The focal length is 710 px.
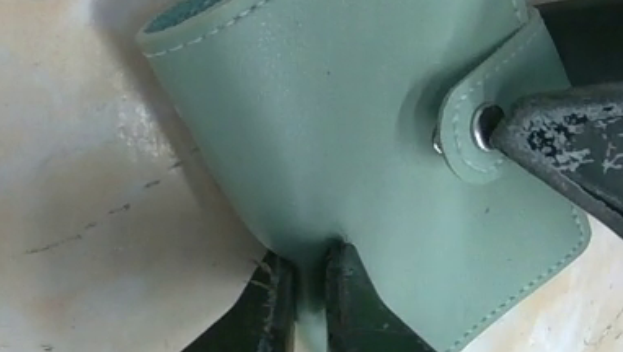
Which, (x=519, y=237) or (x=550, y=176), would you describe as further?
(x=519, y=237)

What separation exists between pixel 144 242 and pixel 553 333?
14.1 centimetres

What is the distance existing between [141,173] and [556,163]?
0.255ft

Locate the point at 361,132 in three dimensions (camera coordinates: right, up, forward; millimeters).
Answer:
(9, 8, 133)

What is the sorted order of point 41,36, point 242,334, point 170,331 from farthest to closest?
1. point 170,331
2. point 41,36
3. point 242,334

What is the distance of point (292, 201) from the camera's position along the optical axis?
5.16 inches

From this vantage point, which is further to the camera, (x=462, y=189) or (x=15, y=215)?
(x=462, y=189)

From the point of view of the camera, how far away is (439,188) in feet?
0.483

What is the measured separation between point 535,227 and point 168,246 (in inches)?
3.32

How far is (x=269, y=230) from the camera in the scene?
0.134 m

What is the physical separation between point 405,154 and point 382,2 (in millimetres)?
31

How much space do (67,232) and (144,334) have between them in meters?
0.028

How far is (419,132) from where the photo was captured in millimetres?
140

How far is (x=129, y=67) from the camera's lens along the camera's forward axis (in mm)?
125

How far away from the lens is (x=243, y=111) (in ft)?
0.399

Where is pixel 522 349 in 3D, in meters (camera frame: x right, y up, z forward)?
(0.063, -0.052, 0.212)

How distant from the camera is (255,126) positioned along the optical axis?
0.123m

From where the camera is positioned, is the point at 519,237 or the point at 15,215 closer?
the point at 15,215

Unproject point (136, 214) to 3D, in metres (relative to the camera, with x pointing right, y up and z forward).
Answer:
(-0.033, -0.007, 0.133)

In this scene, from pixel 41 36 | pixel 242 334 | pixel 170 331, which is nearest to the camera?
pixel 242 334

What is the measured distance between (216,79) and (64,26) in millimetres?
27

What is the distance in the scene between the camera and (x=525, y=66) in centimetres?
14.6

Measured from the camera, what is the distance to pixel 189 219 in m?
0.140
